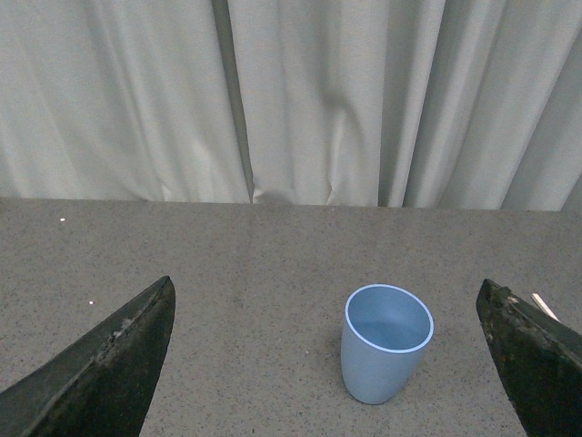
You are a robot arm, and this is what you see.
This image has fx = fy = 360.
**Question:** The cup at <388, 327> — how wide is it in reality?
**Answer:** For the cup at <388, 327>, the width is 7.2 centimeters.

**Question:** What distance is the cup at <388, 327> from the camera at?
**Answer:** The z-distance from the camera to the cup at <388, 327> is 37.6 centimeters.

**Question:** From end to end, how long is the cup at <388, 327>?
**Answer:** The longest side of the cup at <388, 327> is approximately 11.7 centimeters.

